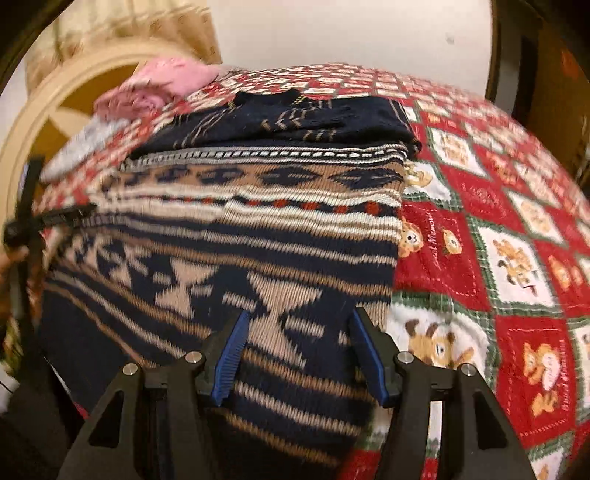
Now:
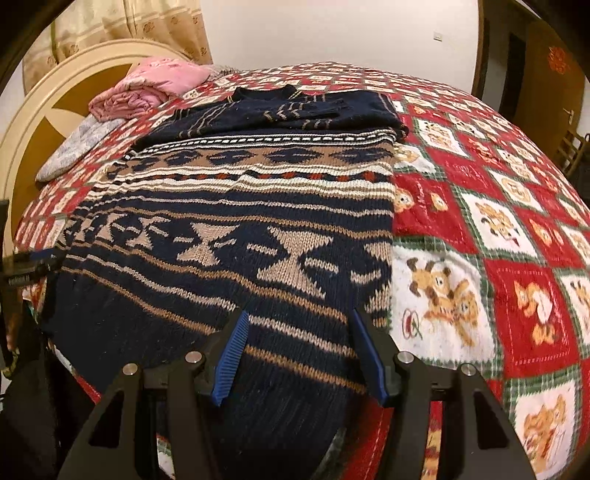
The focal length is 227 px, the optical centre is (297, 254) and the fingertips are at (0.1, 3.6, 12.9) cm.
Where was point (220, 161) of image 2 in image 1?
[209, 181]
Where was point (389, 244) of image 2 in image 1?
[385, 304]
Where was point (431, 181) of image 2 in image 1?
[445, 212]
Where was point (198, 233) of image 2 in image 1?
[176, 274]
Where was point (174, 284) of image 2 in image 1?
[151, 329]
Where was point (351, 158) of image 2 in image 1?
[354, 182]
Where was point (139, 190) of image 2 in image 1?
[127, 213]
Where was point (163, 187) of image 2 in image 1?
[149, 210]
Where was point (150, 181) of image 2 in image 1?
[138, 201]
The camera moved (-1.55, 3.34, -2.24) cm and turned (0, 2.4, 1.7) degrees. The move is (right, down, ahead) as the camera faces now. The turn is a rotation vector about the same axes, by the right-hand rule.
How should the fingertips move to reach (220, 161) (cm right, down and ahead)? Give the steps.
Same point in image 1: (209, 181)
Lens distortion: large, but it mostly cancels out here
Corrected for the turn = (209, 181) rotated by (0, -2.4, -1.7) degrees = (196, 183)
Shift in x = 196 - 220 = -24 px
Pixels from centre = 196 - 297 = -101 px
Depth = (focal length * move right - pixels from centre * move ahead) / shift = (227 * (-1.55) - (-101) * (-2.24)) / (-24) = (-351.85 - 226.24) / (-24) = -578.09 / (-24) = 24.1 cm
Right of the camera: about -9.1 cm
Down from the camera: about -10.9 cm
Offset = (right, down, depth) - fingertips = (-9.1, -10.9, 24.1) - (0.1, 3.6, 12.9) = (-9.2, -14.5, 11.2) cm
Between the fingers? no
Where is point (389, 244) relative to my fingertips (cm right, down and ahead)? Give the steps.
Same point in image 1: (385, 304)
Lens distortion: small
Corrected for the turn = (385, 304) rotated by (0, -2.4, -1.7) degrees = (376, 301)
Shift in y = 301 - 244 = 57 px
Pixels from centre = 301 - 254 = 47 px
Depth = (focal length * move down - pixels from centre * move ahead) / shift = (227 * 3.34 - 47 * (-2.24)) / 57 = (758.18 - (-105.28)) / 57 = 863.46 / 57 = 15.1 cm
Right of the camera: about 6.5 cm
Down from the camera: about -0.7 cm
Offset = (right, down, depth) - fingertips = (6.5, -0.7, 15.1) - (0.1, 3.6, 12.9) = (6.4, -4.3, 2.2) cm
Between the fingers? no
